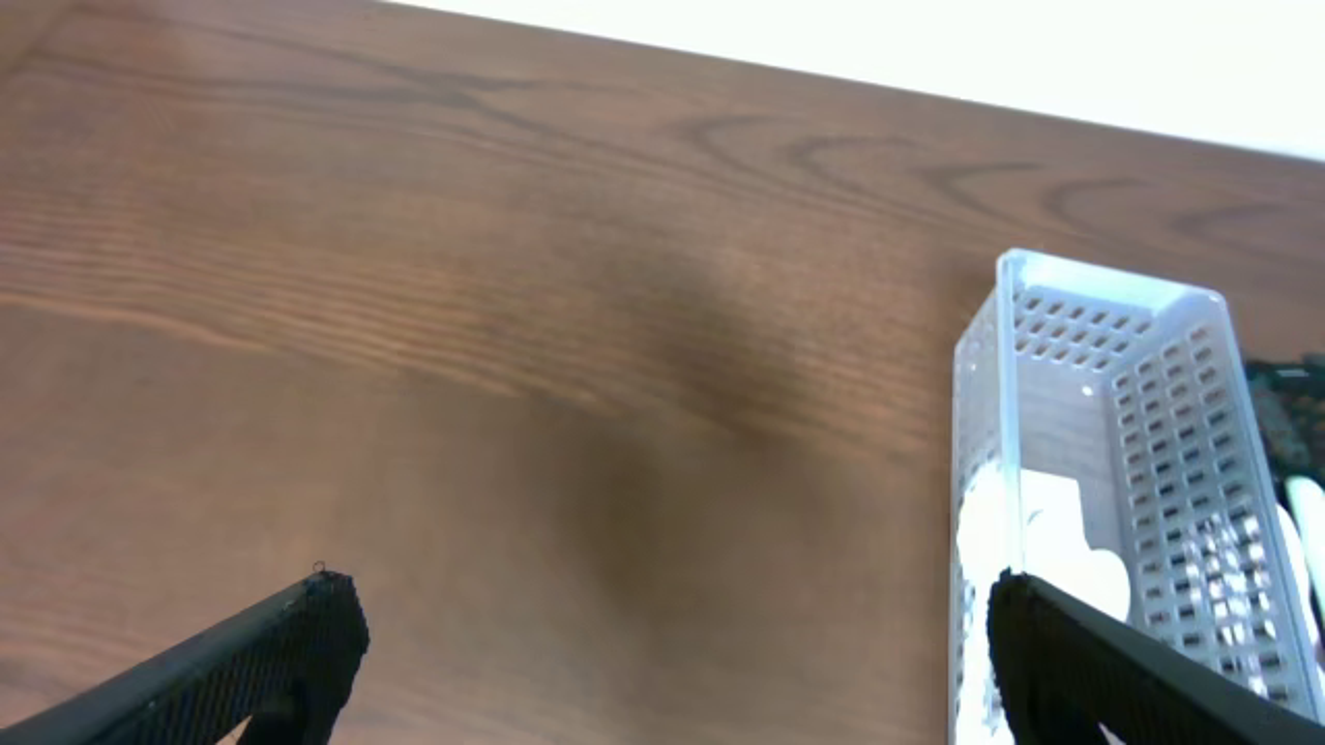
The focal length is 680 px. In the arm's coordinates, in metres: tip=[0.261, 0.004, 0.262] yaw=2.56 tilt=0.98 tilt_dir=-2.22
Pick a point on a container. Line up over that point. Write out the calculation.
Container: at (1102, 400)
Going straight down, the gripper lands at: (612, 717)
Error right in the image ≈ 0.313 m
Error up in the image ≈ 0.188 m
Image right, in the arm's axes = (cos(yaw), sin(yaw)) = (cos(2.56), sin(2.56)) = (-0.836, 0.549)
Image up, in the arm's axes = (-sin(yaw), cos(yaw)) = (-0.549, -0.836)
Move = error right × image right + error up × image up = 0.313 × (-0.836, 0.549) + 0.188 × (-0.549, -0.836) = (-0.365, 0.015) m
Goal = tip + move = (0.261, 0.004) + (-0.365, 0.015) = (-0.104, 0.019) m
Length of the move = √((-0.365)² + 0.015²) = 0.365 m
Already lined up (within 0.02 m)? 0.365 ≥ 0.02, so no
